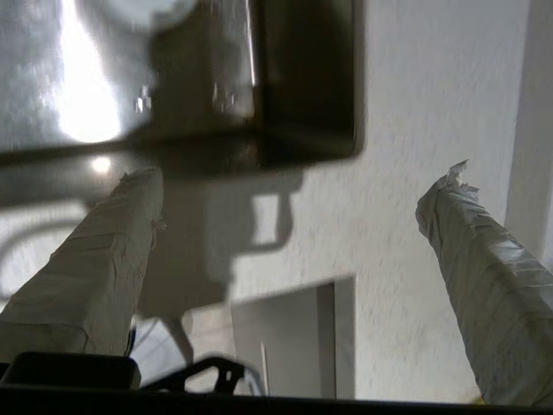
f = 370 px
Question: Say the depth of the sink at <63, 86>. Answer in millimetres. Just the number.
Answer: 401

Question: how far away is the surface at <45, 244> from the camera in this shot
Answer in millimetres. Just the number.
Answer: 242

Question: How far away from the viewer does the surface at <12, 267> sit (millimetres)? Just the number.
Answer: 238

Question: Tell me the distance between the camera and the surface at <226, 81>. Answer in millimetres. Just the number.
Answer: 457

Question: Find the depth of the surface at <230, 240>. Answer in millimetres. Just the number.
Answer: 285

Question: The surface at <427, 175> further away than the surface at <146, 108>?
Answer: no

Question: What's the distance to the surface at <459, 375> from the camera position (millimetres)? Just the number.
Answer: 409

